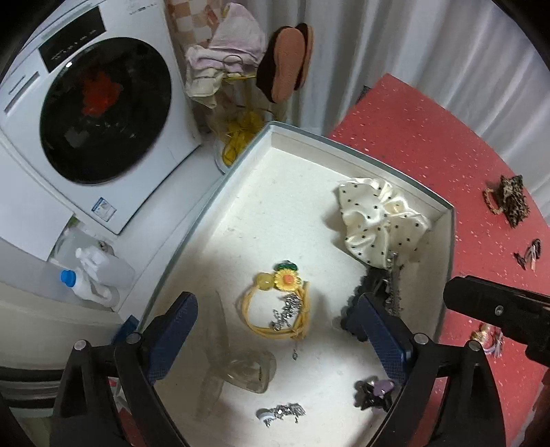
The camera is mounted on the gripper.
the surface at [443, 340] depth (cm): 14.4
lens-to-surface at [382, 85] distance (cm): 30.0
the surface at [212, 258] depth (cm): 17.0
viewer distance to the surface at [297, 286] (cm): 15.3
